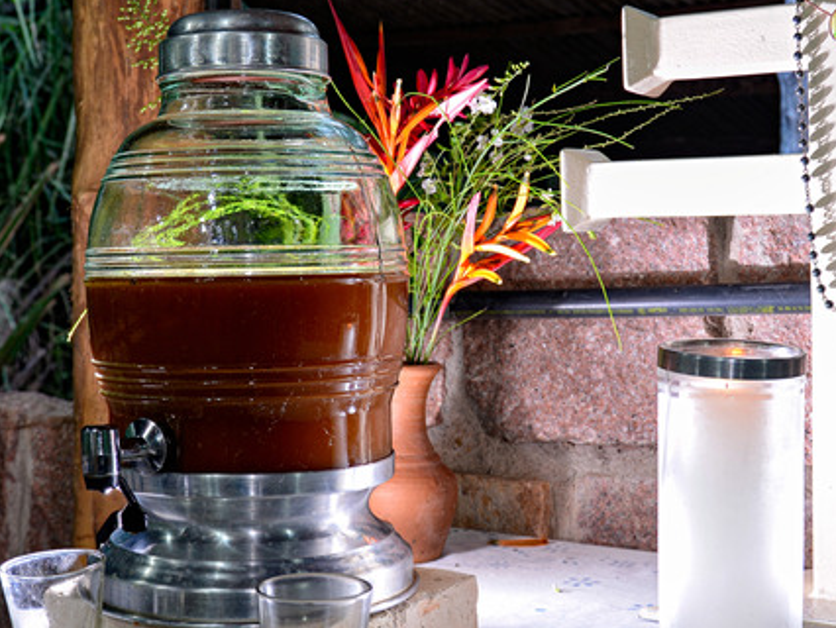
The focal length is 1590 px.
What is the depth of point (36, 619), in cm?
96.1
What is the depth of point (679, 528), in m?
1.010
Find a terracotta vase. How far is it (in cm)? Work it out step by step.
Position in the image: (417, 471)
Opposite edges: (411, 364), (422, 562)
Size in the image = √((422 - 411)² + (562 - 364)²) = 198 px
Actual size ≈ 17.3 cm
Distance = focal length · actual size / size in the image = 1590 · 17.3 / 198 = 138.9 cm
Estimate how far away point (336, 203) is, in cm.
111.6
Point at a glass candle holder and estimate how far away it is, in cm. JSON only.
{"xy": [731, 532], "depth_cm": 99.2}
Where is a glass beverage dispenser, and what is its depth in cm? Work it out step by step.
Position in the image: (242, 328)
Opposite edges: (242, 623), (248, 10)
Size in the image = √((248 - 242)² + (623 - 10)²) = 613 px
Actual size ≈ 41.7 cm
Distance = focal length · actual size / size in the image = 1590 · 41.7 / 613 = 108.2 cm
